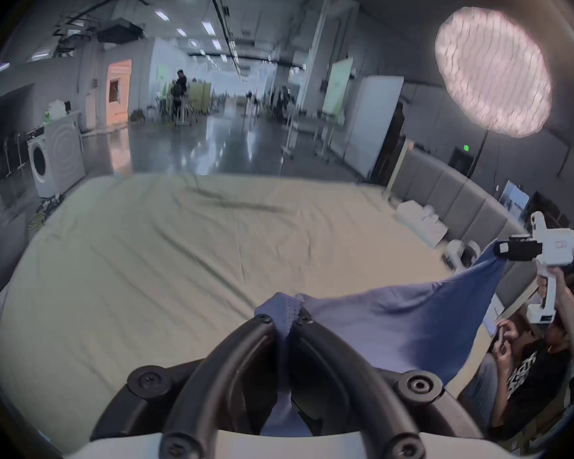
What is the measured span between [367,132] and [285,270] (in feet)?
10.648

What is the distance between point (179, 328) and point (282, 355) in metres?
0.337

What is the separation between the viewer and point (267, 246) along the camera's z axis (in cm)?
55.9

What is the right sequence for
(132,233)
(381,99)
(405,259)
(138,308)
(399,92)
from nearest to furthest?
(138,308), (132,233), (405,259), (399,92), (381,99)

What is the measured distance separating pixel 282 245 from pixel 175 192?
1.638ft

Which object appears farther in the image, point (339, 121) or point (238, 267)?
point (339, 121)

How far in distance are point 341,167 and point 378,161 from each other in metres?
0.750

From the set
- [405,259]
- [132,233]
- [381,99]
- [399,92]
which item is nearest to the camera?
[132,233]

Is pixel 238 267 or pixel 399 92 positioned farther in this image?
pixel 399 92

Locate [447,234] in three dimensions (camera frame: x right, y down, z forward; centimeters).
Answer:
(90.8, 3.6, 81.5)

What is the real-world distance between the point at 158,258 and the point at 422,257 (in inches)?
37.59

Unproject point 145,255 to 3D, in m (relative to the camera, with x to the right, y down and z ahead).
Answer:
(-0.380, 0.073, 0.417)

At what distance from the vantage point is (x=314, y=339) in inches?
2.90

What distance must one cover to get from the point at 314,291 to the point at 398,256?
1.347 feet

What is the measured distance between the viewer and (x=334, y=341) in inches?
2.78

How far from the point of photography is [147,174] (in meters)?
0.759

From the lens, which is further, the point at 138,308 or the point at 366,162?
the point at 366,162

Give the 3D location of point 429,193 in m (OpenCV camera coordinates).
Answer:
(0.865, -0.213, 0.925)

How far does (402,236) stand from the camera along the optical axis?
0.771 metres

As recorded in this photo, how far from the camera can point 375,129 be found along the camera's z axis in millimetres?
2601

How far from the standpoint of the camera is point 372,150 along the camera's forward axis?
2713 millimetres

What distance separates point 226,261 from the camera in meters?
0.477

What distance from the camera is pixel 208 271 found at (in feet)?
1.441
